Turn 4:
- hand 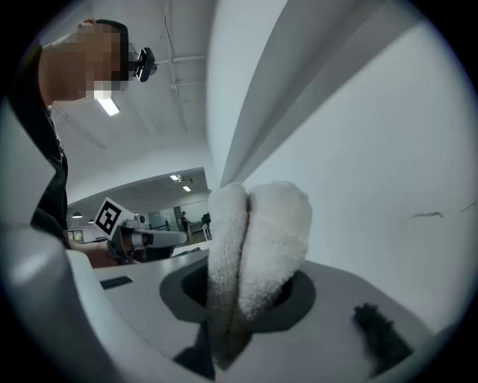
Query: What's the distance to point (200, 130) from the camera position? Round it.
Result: Depth: 2.5 m.
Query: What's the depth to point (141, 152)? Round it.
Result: Approximately 2.2 m.
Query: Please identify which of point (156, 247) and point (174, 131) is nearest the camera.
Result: Point (156, 247) is the nearer one.
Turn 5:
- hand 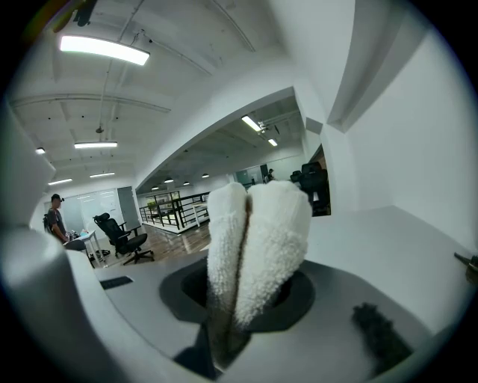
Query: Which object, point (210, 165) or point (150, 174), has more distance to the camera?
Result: Point (210, 165) is farther.
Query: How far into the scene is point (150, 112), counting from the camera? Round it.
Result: That's 2.2 m.
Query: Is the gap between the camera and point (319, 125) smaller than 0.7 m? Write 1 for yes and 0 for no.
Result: 0
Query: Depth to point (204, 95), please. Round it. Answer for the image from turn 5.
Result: The camera is 1.7 m from point (204, 95).
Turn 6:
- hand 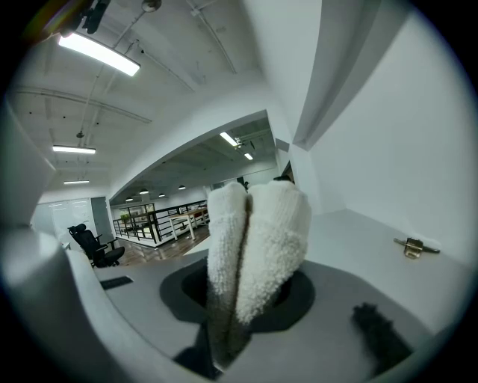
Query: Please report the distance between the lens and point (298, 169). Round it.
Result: 1.3 m, roughly.
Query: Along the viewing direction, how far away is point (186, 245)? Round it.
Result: It's 2.5 m away.
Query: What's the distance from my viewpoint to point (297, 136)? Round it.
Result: Roughly 1.1 m.
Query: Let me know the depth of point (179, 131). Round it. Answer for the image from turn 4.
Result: 2.4 m.
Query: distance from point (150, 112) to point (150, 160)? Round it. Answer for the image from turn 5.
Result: Roughly 1.7 m.
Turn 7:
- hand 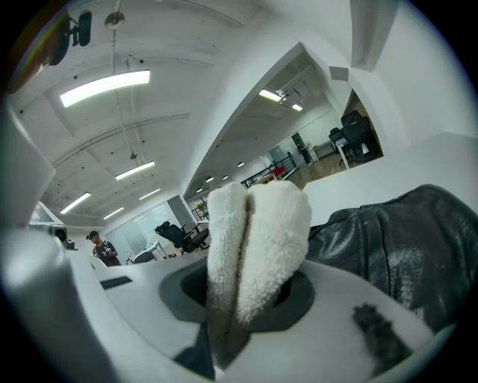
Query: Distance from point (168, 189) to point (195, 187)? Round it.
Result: Around 1.6 m, point to point.
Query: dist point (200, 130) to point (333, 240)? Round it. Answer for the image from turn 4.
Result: About 3.1 m.
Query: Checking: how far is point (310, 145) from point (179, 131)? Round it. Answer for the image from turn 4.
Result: It's about 3.0 m.
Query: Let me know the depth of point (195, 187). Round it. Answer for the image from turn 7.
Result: Its depth is about 5.5 m.
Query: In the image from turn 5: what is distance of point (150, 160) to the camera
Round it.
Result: Roughly 3.3 m from the viewpoint.
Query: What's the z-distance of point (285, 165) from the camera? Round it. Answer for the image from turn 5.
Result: Its depth is about 5.0 m.
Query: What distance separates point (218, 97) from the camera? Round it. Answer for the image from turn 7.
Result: It's 1.8 m away.
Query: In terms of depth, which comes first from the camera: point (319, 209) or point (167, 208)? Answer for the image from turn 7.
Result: Point (319, 209) sits closer.
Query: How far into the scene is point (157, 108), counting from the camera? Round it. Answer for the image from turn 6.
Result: Approximately 2.0 m.
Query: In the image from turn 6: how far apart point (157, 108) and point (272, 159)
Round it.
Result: roughly 4.5 m
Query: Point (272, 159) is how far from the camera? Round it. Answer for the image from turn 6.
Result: It's about 4.8 m away.
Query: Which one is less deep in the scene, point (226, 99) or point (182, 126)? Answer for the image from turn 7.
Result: It's point (226, 99).
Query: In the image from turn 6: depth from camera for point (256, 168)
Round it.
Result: 5.0 m or so.
